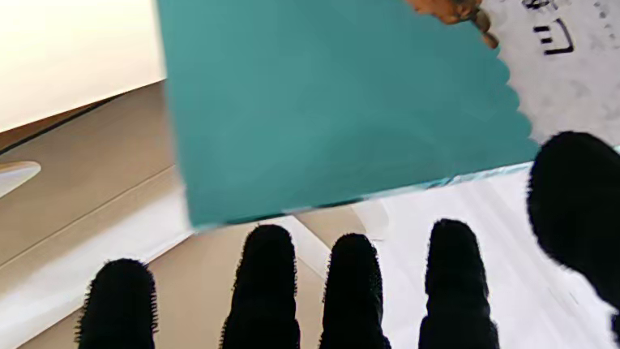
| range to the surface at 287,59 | 12.6 cm |
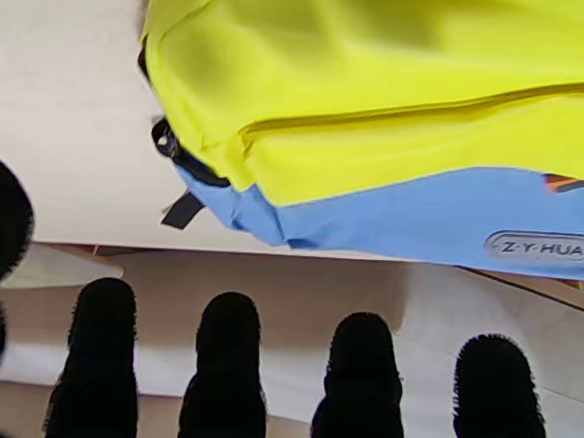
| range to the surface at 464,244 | 37.1 cm |
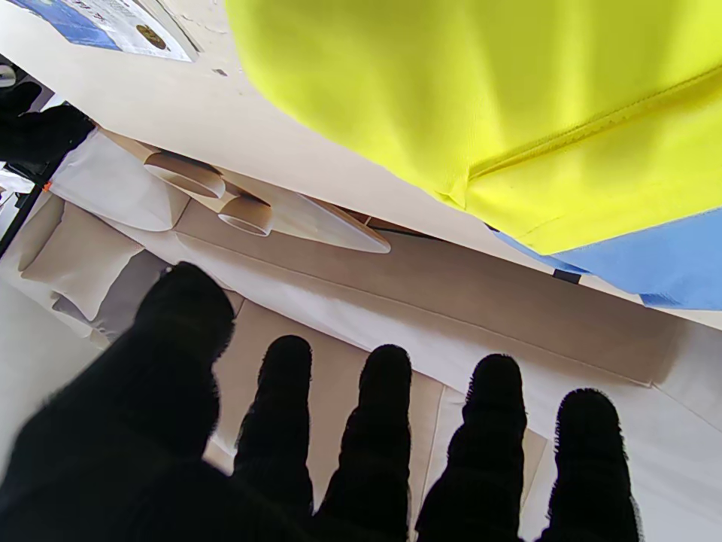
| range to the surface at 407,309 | 55.1 cm |
